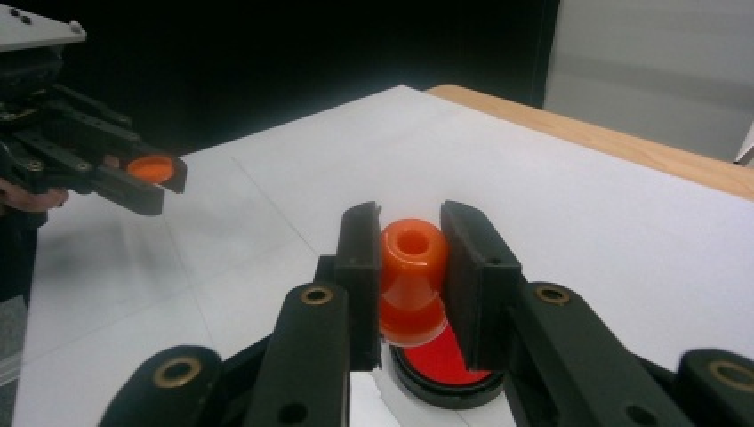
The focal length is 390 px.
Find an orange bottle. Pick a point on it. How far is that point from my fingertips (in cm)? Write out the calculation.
Where the fingertips would meet: at (406, 235), depth ≈ 11.2 cm
Orange bottle: at (415, 244), depth ≈ 9.7 cm
Forward = object depth - fingertip depth = 9.7 - 11.2 = -1.5 cm
Right of the fingertips ≈ 0.1 cm
Down from the fingertips ≈ 0.1 cm
Total distance = sqrt(forward^2 + right^2 + down^2) = sqrt((-1.5)^2 + 0.1^2 + 0.1^2) = 1.5 cm
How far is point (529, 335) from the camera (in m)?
0.064
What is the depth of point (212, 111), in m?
0.667
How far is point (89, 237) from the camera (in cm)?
35.4
